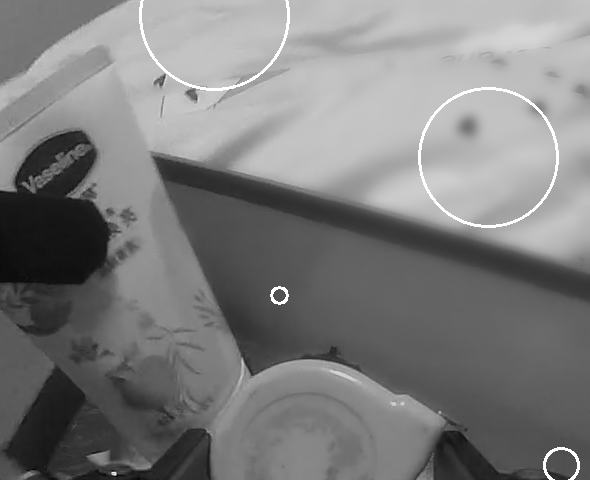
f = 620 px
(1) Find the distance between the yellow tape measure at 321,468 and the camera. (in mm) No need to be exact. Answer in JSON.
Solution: {"value_mm": 130}
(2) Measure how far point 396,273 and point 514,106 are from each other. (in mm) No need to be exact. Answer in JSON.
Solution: {"value_mm": 174}
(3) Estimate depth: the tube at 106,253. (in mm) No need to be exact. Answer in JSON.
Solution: {"value_mm": 133}
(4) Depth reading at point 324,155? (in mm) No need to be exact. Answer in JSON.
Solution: {"value_mm": 320}
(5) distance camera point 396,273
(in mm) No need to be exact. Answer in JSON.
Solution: {"value_mm": 202}
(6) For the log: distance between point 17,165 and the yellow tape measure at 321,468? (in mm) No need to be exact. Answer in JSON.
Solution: {"value_mm": 94}
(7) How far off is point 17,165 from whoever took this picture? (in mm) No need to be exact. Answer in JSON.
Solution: {"value_mm": 124}
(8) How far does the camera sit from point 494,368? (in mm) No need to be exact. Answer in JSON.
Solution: {"value_mm": 216}
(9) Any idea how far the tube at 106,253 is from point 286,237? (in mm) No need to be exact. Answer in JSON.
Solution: {"value_mm": 91}
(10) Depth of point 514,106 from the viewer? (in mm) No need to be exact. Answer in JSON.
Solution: {"value_mm": 324}
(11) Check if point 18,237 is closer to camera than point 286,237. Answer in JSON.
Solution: {"value": true}
